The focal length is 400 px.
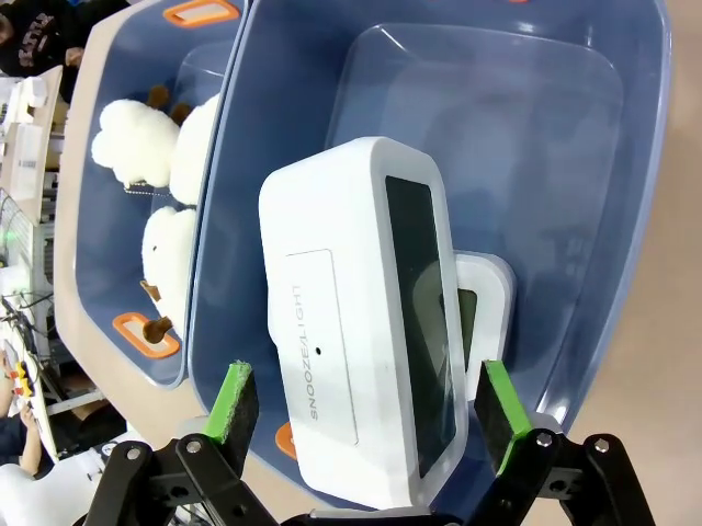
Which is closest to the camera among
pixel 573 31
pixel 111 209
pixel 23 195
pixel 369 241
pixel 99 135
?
pixel 369 241

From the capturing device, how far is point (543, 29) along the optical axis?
7.00 inches

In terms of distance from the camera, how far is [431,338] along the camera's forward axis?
0.144 m

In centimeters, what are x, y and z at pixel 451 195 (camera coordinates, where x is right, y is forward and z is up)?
(6.0, 23.1, 4.5)

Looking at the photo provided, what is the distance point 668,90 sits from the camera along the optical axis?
94 millimetres

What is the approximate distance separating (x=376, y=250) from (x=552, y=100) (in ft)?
0.517

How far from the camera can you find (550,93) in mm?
192

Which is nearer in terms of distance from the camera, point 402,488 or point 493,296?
point 402,488

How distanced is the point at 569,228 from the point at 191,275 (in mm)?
214

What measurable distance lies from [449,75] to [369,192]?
15.3 cm

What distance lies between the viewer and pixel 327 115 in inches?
10.29

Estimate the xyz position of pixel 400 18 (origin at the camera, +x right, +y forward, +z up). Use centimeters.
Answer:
(3.2, 22.1, 16.4)

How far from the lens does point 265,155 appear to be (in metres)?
0.230

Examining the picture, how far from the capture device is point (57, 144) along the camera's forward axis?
4.933 ft

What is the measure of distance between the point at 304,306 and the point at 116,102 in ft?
0.951

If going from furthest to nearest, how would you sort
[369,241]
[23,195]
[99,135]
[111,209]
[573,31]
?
1. [23,195]
2. [111,209]
3. [99,135]
4. [573,31]
5. [369,241]

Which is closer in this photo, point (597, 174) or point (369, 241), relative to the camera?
point (369, 241)

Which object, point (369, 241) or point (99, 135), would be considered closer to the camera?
point (369, 241)

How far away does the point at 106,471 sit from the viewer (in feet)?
0.261

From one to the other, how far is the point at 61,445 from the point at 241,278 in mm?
2086

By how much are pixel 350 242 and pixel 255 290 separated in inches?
5.99

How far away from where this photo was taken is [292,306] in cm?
13.8

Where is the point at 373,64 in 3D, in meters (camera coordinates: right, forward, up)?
(0.015, 0.245, 0.140)
